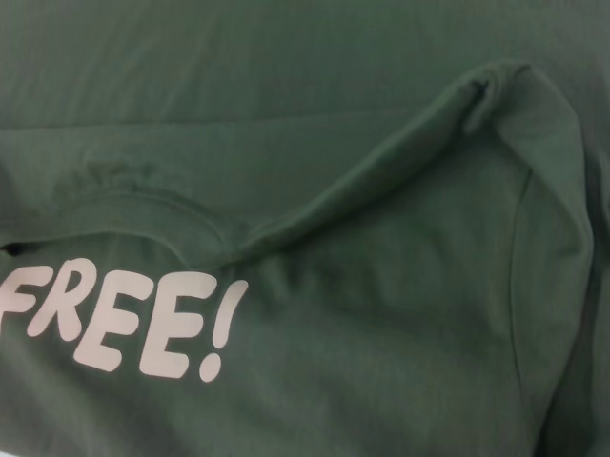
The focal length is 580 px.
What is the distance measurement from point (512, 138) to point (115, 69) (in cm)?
27.4

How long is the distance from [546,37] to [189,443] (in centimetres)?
24.6

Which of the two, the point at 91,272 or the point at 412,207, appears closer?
the point at 412,207

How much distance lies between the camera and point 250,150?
12.49 inches

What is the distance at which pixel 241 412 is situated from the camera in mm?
261

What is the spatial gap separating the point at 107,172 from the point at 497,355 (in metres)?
0.257

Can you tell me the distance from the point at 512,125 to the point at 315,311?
0.389 feet

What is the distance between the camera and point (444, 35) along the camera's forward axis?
0.951 ft

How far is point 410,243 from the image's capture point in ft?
0.833

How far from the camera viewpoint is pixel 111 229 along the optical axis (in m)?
0.341

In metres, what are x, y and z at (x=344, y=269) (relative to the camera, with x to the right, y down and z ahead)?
(0.016, 0.018, 0.264)

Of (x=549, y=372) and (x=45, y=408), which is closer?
(x=549, y=372)

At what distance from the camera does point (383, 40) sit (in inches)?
12.04

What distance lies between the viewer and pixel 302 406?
24.3cm

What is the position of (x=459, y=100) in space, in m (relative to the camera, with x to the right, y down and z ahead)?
(0.066, -0.057, 0.256)

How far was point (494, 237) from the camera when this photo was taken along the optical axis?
0.236m

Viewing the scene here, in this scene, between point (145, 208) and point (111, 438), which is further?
point (145, 208)
